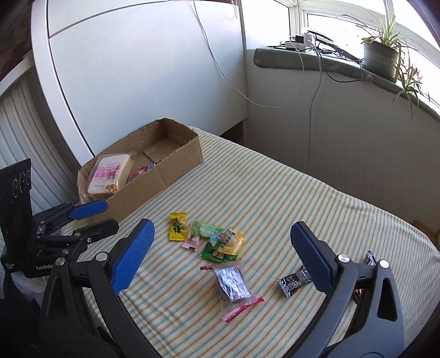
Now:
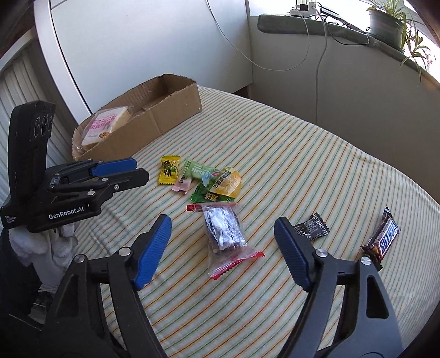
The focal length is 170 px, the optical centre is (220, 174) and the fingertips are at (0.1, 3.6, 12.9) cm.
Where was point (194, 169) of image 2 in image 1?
[201, 229]
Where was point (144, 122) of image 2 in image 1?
[150, 179]
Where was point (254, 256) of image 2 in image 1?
[256, 301]
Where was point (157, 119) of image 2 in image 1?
[163, 174]
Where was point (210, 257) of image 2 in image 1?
[221, 304]
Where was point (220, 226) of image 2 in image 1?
[230, 284]
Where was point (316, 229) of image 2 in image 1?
[306, 277]
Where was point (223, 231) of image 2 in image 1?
[232, 288]
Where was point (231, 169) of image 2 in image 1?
[235, 229]
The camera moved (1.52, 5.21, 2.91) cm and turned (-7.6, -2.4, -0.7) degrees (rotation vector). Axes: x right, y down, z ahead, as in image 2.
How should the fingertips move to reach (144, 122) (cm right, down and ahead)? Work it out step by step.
Match in image 1: (150, 179)
Lens distortion: too large to triangulate
Depth ~ 24.1 cm
Right of the camera ~ -12.2 cm
Down from the camera ~ -8.1 cm
From the fingertips = (right, down, depth) - fingertips = (-12.2, -8.1, 24.1) - (0.1, 3.6, 12.9) = (-12.3, -11.7, 11.2) cm
Between the fingers? no
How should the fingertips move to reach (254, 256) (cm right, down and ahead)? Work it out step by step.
Match in image 1: (256, 301)
Lens distortion: too large to triangulate
Depth ~ 13.5 cm
Right of the camera ~ 3.0 cm
Down from the camera ~ 7.2 cm
From the fingertips = (right, down, depth) - fingertips = (3.0, 7.2, 13.5) - (0.1, 3.6, 12.9) = (2.9, 3.6, 0.6) cm
Between the fingers? no
